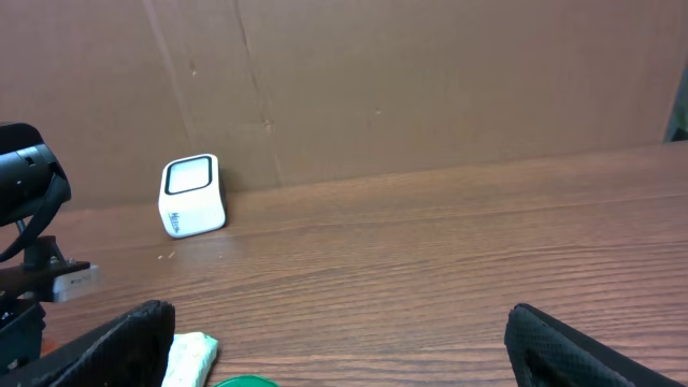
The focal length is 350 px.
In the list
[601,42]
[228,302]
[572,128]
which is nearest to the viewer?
[228,302]

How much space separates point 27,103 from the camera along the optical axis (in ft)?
2.03

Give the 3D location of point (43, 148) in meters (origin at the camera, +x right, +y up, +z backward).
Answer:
(-0.218, 0.032, -0.254)

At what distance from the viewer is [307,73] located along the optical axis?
1.853 feet

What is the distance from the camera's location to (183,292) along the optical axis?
0.41 metres

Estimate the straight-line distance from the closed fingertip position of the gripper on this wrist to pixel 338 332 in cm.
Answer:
24.9

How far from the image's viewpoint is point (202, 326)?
0.36m

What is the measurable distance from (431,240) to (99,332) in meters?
0.40

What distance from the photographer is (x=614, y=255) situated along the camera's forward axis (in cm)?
36.1

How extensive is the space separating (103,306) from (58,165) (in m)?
0.23

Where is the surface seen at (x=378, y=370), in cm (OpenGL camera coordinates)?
(3.1, -14.5, -28.3)

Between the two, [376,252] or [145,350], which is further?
[376,252]

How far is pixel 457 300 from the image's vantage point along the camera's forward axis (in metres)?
0.34

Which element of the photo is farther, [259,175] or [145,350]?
[259,175]

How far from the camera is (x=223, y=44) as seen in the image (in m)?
0.55

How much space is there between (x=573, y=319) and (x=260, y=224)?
407 millimetres

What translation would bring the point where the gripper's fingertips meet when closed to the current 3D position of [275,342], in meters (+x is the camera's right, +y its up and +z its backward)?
(-0.061, -0.106, -0.230)

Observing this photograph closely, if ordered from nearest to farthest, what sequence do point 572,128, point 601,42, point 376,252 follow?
1. point 376,252
2. point 601,42
3. point 572,128

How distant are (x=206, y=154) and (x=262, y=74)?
0.540ft

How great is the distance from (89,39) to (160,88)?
129mm

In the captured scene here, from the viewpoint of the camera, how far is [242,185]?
0.66 metres

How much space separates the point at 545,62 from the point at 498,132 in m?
0.12

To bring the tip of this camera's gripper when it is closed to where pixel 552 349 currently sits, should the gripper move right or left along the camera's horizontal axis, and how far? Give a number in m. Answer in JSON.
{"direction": "right", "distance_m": 0.046}

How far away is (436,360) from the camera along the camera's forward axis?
283mm

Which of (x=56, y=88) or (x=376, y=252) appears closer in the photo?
(x=376, y=252)

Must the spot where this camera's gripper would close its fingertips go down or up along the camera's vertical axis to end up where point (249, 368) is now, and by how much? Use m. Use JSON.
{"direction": "down", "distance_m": 0.119}

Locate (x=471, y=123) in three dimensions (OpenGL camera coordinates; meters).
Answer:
(0.220, 0.116, -0.586)
